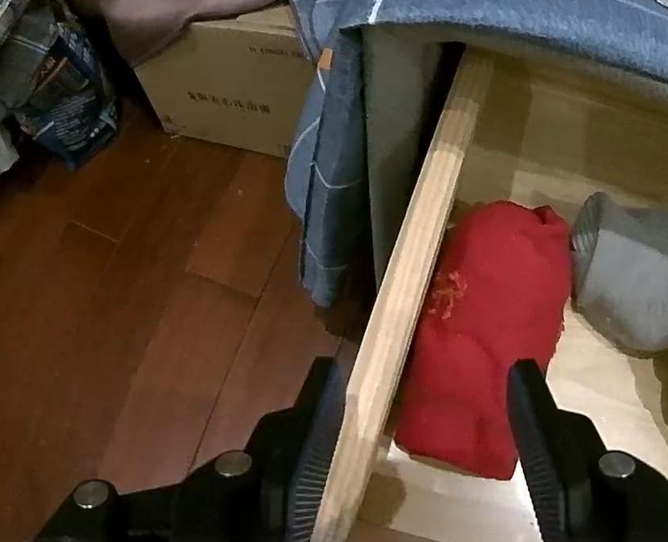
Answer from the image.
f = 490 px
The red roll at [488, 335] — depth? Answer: Approximately 19.3 cm.
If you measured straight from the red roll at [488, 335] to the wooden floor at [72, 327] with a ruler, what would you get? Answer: Approximately 60.2 cm.
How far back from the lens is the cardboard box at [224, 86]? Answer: Approximately 55.2 cm.
